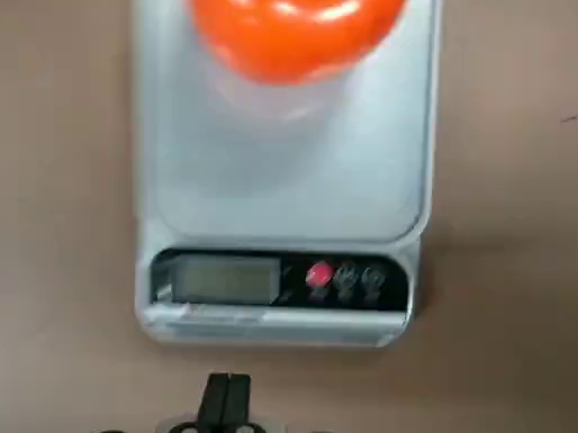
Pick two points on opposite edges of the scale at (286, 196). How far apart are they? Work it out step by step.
Real span ≈ 14.6 cm
Edge pixels: (135, 163), (432, 163)
Apparent span = 432 − 135 = 297 px
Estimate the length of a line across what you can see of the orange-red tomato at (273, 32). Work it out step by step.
Real span ≈ 7.0 cm
Edge pixels: (200, 32), (388, 32)
Apparent span = 388 − 200 = 188 px
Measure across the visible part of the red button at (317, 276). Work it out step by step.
Real span ≈ 1.5 cm
Edge pixels: (309, 285), (329, 265)
Apparent span = √((329 − 309)² + (285 − 265)²) = 28 px
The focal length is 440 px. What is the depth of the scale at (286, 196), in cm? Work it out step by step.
Depth = focal length × real span / apparent span = 440 × 14.6 / 297 = 21.6 cm
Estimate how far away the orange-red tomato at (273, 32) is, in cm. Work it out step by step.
Depth = focal length × real span / apparent span = 440 × 7.0 / 188 = 16.4 cm
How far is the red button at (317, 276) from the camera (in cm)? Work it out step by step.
Depth = focal length × real span / apparent span = 440 × 1.5 / 28 = 23.6 cm
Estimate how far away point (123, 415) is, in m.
0.261
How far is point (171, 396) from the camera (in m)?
0.261
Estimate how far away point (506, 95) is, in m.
0.246
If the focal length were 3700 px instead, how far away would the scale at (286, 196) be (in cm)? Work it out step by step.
Depth = focal length × real span / apparent span = 3700 × 14.6 / 297 = 181.9 cm
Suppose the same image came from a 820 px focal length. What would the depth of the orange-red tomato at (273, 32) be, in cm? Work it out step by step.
Depth = focal length × real span / apparent span = 820 × 7.0 / 188 = 30.5 cm
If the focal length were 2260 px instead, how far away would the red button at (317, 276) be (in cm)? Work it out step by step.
Depth = focal length × real span / apparent span = 2260 × 1.5 / 28 = 121.1 cm
